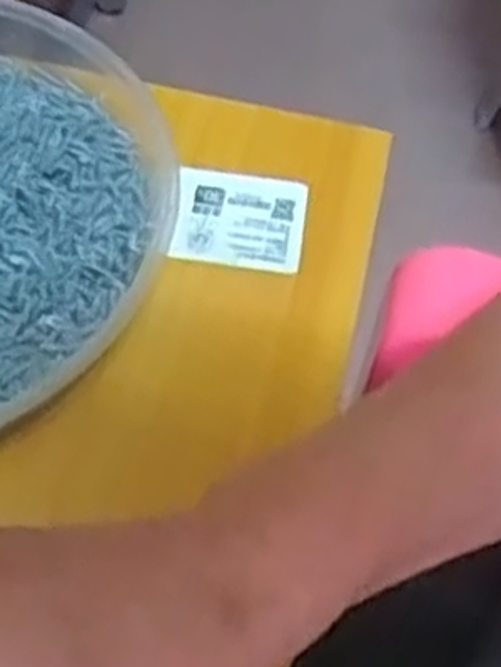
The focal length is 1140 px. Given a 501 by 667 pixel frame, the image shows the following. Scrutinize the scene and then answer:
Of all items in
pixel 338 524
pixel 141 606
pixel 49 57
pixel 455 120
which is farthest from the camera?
pixel 455 120

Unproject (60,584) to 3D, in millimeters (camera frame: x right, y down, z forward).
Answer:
(-45, 58, 278)

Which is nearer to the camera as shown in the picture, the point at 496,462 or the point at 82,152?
the point at 496,462

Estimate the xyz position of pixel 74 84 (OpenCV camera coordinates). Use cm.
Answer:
(-7.5, -10.6, 47.2)

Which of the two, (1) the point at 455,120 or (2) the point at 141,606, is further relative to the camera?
(1) the point at 455,120

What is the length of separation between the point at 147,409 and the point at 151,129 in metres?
0.110

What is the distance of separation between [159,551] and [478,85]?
3.426 ft

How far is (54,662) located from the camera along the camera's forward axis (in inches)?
10.59

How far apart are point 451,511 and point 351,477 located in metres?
0.037

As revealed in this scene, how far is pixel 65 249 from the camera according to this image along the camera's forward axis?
1.412ft

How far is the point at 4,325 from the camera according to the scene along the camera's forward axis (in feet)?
1.365

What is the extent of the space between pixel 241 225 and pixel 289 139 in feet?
0.193

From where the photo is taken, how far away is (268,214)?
47.1 cm

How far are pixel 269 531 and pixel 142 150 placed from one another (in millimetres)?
195

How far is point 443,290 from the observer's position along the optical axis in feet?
1.498

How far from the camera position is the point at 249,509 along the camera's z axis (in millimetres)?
310

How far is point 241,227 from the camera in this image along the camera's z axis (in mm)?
467

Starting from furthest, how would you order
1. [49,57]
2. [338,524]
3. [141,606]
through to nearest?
1. [49,57]
2. [338,524]
3. [141,606]

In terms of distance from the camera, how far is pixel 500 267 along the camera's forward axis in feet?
1.505

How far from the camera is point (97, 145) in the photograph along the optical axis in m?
0.453

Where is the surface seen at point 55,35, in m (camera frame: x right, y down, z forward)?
(-0.083, -0.126, 0.470)

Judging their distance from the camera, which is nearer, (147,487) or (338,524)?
(338,524)

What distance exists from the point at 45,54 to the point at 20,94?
0.069 feet
